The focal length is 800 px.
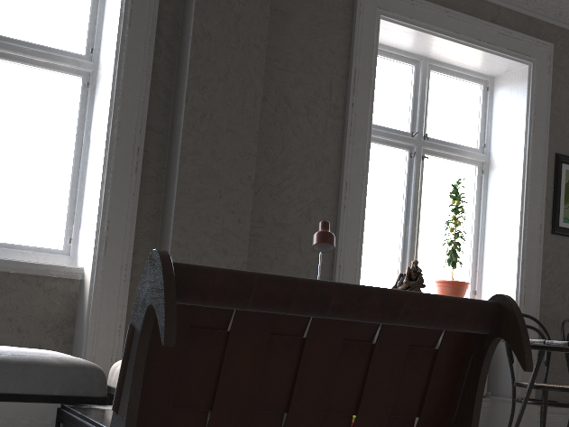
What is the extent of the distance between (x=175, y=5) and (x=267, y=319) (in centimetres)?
403

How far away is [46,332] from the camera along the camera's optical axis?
439 centimetres

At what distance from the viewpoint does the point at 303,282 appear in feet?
3.04

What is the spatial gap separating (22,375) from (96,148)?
1.82 metres

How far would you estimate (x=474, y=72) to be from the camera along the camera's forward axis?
625 centimetres

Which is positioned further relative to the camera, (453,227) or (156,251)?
(453,227)

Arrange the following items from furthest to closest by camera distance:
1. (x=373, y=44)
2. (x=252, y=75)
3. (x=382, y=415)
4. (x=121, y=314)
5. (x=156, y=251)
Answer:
1. (x=373, y=44)
2. (x=252, y=75)
3. (x=121, y=314)
4. (x=382, y=415)
5. (x=156, y=251)

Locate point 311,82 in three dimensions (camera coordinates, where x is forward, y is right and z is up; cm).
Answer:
(510, 17, 82)

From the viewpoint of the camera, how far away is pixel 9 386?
303 centimetres

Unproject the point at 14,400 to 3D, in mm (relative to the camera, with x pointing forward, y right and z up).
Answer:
(3030, -1035, -716)

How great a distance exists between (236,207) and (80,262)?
3.11 feet

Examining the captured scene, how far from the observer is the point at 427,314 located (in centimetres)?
101

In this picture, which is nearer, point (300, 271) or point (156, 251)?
point (156, 251)

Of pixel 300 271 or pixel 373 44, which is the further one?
pixel 373 44

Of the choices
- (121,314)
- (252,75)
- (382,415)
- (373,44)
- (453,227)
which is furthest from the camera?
(453,227)

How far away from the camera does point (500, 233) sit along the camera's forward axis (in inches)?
236

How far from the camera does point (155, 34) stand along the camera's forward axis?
15.1 ft

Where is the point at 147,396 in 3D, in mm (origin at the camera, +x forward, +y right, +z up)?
(910, -158, -211)

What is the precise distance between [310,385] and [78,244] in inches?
152

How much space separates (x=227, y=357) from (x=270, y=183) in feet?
13.0

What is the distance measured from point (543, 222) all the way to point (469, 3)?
66.0 inches

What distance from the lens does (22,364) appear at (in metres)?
3.08

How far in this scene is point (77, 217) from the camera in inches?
184
